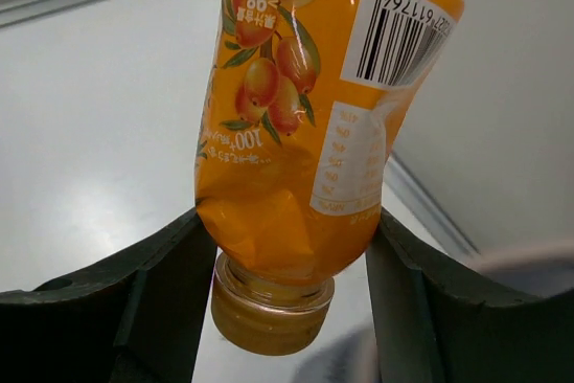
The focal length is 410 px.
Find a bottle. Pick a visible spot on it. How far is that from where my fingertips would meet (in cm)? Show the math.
Where the fingertips would meet: at (290, 211), depth ≈ 14.9 cm
Bottle: at (335, 27), depth ≈ 9.1 cm
Ahead = object depth − fingertip depth = 9.1 − 14.9 = -5.8 cm
Right of the fingertips ≈ 1.2 cm
Down from the fingertips ≈ -4.8 cm
Distance = √(ahead² + right² + down²) = √((-5.8)² + 1.2² + (-4.8)²) = 7.6 cm
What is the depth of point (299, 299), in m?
0.120
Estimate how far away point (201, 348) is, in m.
0.469
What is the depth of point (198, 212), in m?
0.123
